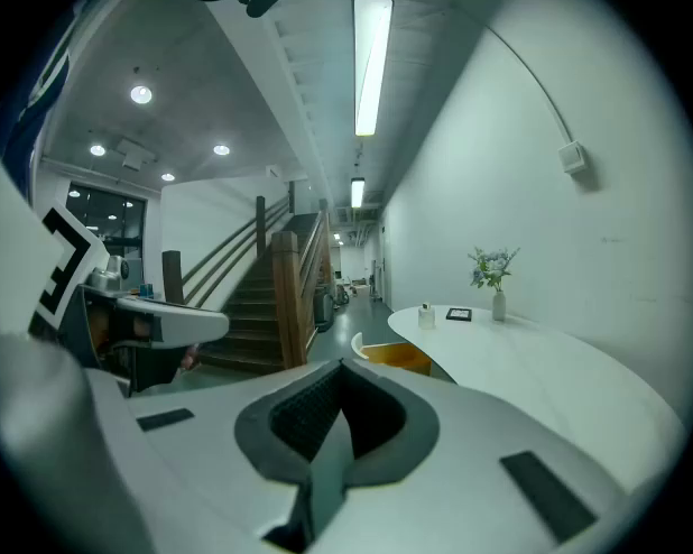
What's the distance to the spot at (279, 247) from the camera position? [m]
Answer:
1.161 m
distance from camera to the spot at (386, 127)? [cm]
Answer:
156.5 cm
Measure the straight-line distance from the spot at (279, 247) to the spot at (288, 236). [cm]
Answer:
10.4 cm
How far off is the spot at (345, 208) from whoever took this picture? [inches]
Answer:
151.9 in
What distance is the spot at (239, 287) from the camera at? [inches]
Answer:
95.6 in
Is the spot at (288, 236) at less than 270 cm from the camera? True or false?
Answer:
true
